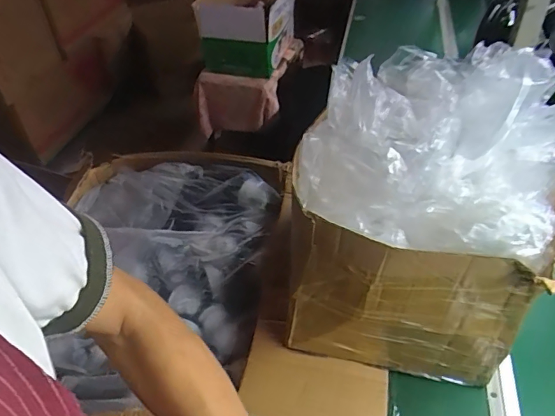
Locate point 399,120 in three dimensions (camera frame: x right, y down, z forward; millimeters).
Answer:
(145, -103, 539)

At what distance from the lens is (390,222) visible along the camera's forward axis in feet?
1.93

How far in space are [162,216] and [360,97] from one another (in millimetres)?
611

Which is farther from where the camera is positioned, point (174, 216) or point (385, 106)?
point (174, 216)

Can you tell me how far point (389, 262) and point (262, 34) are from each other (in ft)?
4.04

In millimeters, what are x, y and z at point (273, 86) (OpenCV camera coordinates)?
(-14, -423, 1580)

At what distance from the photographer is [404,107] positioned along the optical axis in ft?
1.78

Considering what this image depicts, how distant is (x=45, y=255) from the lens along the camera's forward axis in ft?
0.89

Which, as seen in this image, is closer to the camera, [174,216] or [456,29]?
[174,216]

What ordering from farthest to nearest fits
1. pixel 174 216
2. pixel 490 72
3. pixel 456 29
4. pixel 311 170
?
pixel 456 29 > pixel 174 216 > pixel 311 170 > pixel 490 72

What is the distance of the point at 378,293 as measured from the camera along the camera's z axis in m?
0.55

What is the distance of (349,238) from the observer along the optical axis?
511 mm

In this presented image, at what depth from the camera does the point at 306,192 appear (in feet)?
2.03

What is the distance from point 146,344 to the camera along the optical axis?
1.190 ft

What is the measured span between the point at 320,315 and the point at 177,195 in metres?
0.52

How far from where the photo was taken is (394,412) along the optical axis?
63.3 centimetres

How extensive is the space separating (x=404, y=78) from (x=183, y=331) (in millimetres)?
533

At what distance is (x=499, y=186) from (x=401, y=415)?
0.35 m

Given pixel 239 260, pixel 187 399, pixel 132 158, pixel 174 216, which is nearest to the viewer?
pixel 187 399

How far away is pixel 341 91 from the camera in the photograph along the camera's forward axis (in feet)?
2.08

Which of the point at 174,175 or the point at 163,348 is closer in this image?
the point at 163,348

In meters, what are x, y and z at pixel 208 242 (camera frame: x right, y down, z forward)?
(-0.141, 0.070, 0.900)

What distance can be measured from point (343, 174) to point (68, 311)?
36.1 cm
